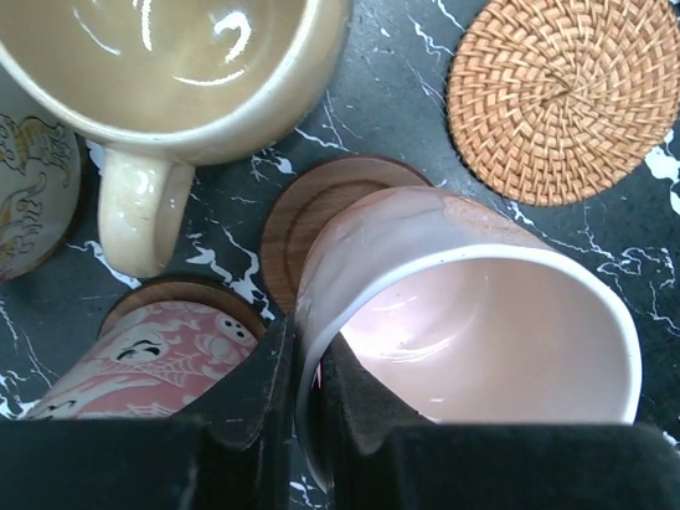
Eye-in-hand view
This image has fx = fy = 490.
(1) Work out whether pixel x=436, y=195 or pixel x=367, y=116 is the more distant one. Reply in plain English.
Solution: Between pixel x=436, y=195 and pixel x=367, y=116, the more distant from the lens is pixel x=367, y=116.
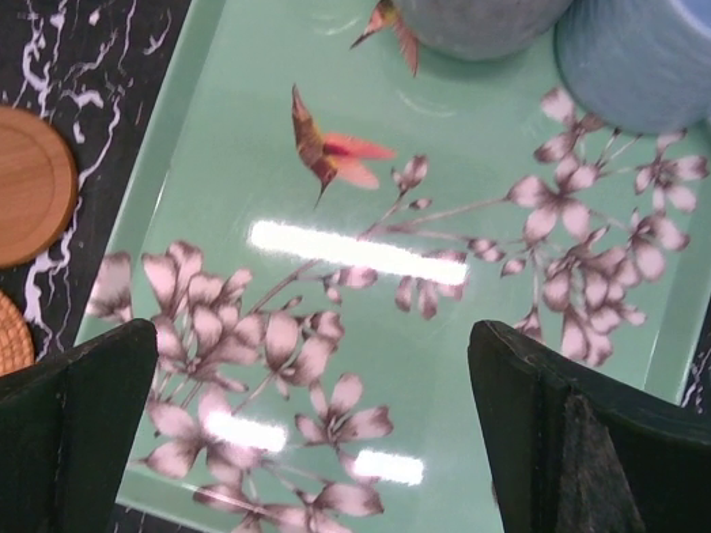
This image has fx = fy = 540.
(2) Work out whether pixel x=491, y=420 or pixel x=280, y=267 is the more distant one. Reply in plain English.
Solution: Between pixel x=491, y=420 and pixel x=280, y=267, the more distant from the lens is pixel x=280, y=267.
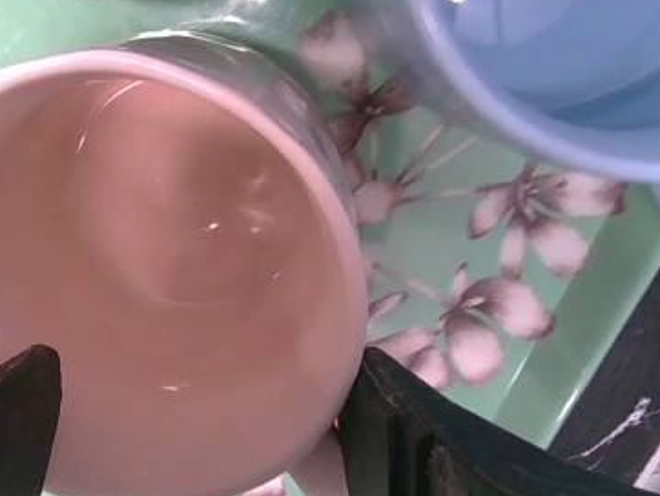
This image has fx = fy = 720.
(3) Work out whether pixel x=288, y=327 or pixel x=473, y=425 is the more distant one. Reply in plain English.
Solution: Between pixel x=288, y=327 and pixel x=473, y=425, the more distant from the lens is pixel x=288, y=327.
